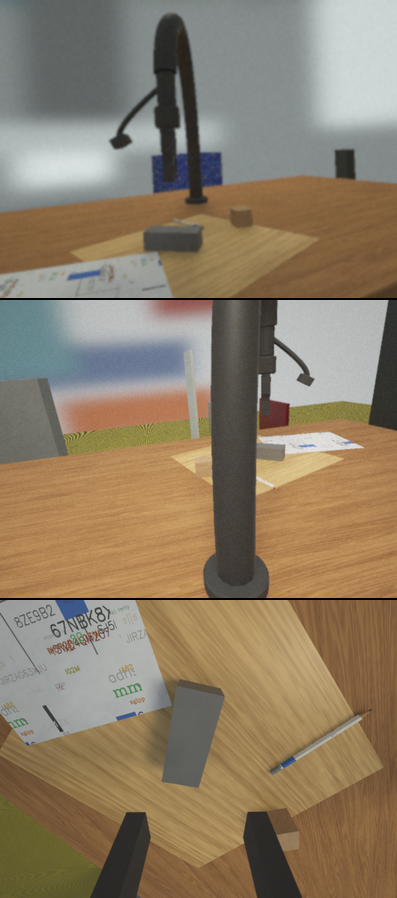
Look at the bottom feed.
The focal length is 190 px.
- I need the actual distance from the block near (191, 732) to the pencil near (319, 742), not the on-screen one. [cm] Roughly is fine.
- About 17cm.
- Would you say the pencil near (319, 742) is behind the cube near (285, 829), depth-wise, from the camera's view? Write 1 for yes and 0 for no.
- 0
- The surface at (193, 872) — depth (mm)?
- Roughly 414mm from the viewpoint.
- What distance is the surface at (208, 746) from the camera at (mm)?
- 211mm from the camera.
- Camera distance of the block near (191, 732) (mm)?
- The depth is 202mm.
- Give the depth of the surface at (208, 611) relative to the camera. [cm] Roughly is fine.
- About 18cm.
